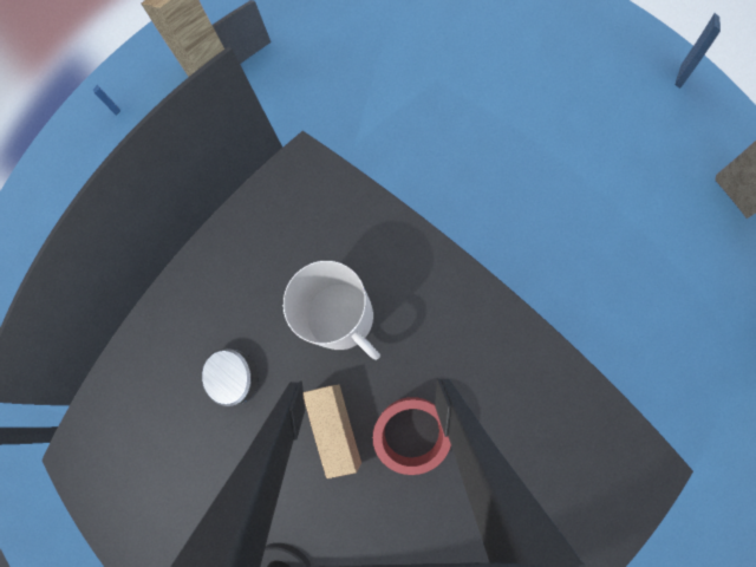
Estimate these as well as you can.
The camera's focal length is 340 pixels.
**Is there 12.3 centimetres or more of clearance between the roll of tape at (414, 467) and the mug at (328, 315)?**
nope

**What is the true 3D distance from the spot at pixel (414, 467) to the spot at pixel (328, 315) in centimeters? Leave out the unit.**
24.0

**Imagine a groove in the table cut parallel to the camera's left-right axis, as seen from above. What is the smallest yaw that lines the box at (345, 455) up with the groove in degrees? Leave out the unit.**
75

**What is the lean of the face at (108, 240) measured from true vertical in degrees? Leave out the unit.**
0

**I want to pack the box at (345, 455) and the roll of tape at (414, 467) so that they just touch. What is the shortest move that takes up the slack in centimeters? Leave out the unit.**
3.0

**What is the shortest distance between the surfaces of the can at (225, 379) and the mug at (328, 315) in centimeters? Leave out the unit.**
9.9

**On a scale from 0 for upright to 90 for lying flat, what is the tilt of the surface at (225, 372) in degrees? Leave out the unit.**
90

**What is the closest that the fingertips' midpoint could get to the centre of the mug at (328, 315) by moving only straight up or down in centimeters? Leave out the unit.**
12.0

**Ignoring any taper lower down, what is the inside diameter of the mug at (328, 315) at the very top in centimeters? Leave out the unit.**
9.7

